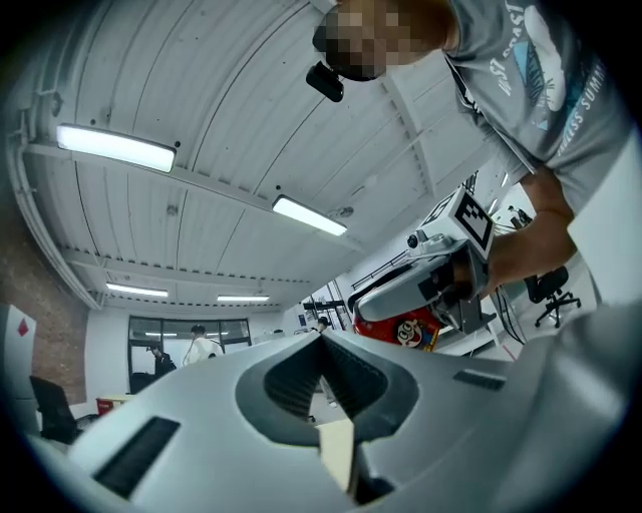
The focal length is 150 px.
What is the distance between the camera and the point at (332, 176)?
Options: 2.0 metres | 1.0 metres
2.0 metres

Distance of the point at (339, 162) from camera < 3 metres?
Options: Yes | No
Yes

How far off is the point at (185, 293) from whoever took this picture?
Options: 2.9 metres | 5.1 metres
2.9 metres

